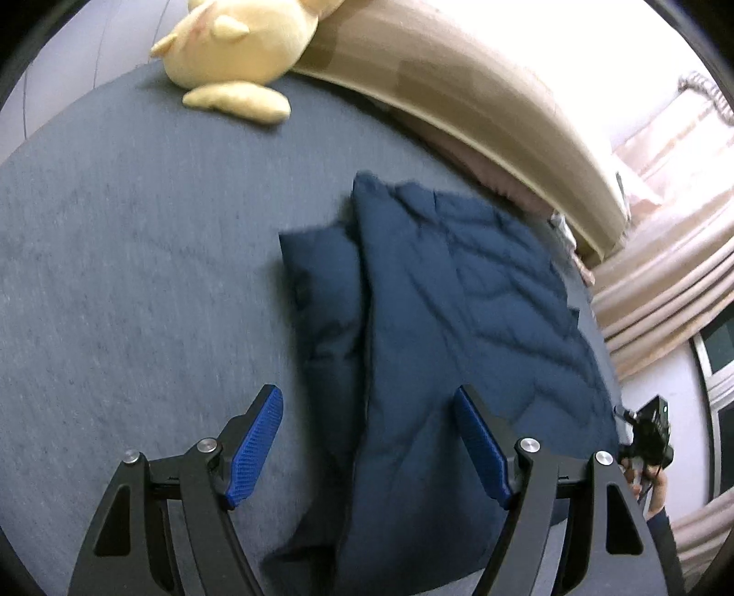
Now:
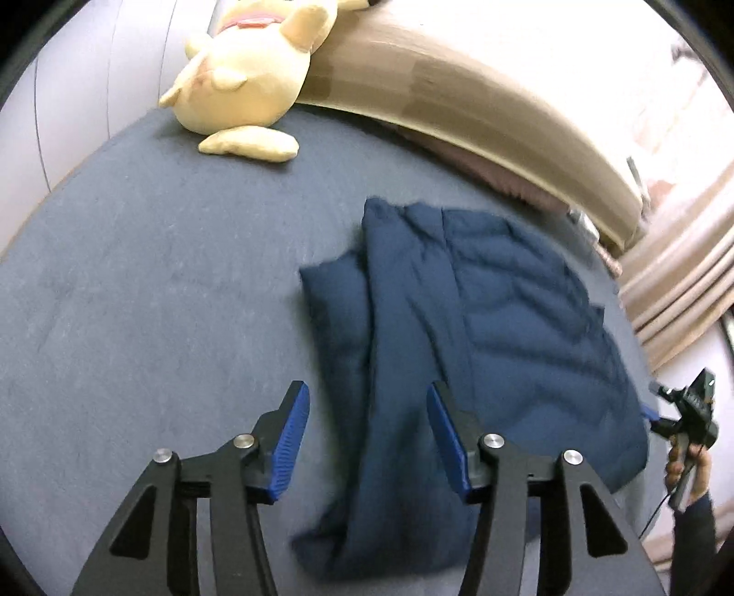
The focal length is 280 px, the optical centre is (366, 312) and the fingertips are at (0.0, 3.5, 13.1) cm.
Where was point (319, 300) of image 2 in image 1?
[302, 272]
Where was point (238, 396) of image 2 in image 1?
[198, 383]
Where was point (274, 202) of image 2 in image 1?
[257, 163]
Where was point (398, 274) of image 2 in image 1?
[394, 250]
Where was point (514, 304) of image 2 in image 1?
[511, 295]
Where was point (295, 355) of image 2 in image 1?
[268, 336]
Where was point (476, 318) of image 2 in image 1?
[476, 307]
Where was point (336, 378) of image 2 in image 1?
[317, 365]
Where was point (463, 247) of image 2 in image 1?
[458, 232]
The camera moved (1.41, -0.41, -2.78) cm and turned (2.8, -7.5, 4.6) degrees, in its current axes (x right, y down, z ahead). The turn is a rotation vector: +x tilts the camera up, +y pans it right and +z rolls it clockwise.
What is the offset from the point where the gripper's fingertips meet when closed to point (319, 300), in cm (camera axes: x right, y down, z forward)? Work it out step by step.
Match in image 1: (302, 272)
Lens distortion: too large to triangulate
Depth ≈ 18.2 cm
Right of the camera = (x - centre x) * depth / focal length = (319 - 366) * 18.2 / 280 = -3.1 cm
Down from the camera = (y - centre y) * depth / focal length = (300 - 312) * 18.2 / 280 = -0.8 cm
Offset = (right, down, depth) - fingertips = (-3.1, -0.8, 18.2) - (0.0, 3.5, 13.1) = (-3.1, -4.3, 5.1) cm
Between the fingers? no
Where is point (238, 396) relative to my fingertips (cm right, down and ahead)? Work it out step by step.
Match in image 1: (198, 383)
Lens distortion: too large to triangulate
Depth ≈ 15.2 cm
Right of the camera ≈ -7.8 cm
Down from the camera ≈ 5.2 cm
Offset = (right, down, depth) - fingertips = (-7.8, 5.2, 15.2) - (0.0, 3.5, 13.1) = (-7.8, 1.7, 2.1) cm
Between the fingers? no
